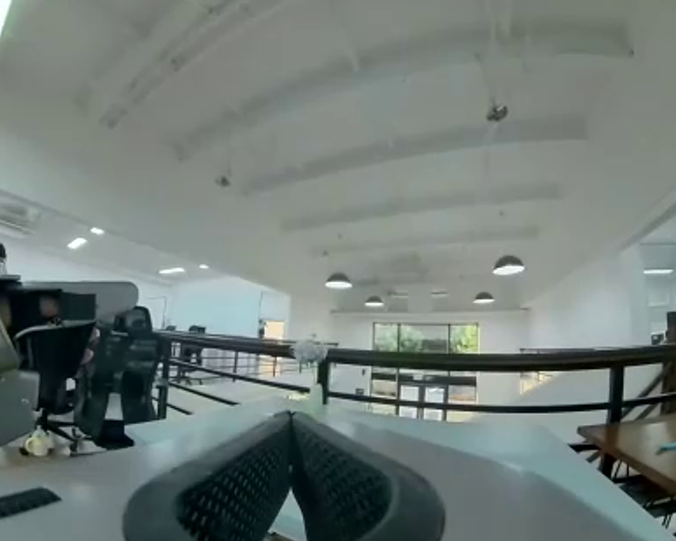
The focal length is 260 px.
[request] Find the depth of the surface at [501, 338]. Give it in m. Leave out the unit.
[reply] 6.16
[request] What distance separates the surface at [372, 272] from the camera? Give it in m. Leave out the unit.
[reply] 7.08
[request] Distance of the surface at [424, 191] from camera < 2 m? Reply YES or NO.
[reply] NO
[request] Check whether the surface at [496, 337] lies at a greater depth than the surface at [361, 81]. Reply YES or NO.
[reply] YES
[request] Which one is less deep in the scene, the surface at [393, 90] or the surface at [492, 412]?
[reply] surface at [492, 412]
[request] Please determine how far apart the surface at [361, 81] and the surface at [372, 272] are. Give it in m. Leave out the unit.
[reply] 5.14
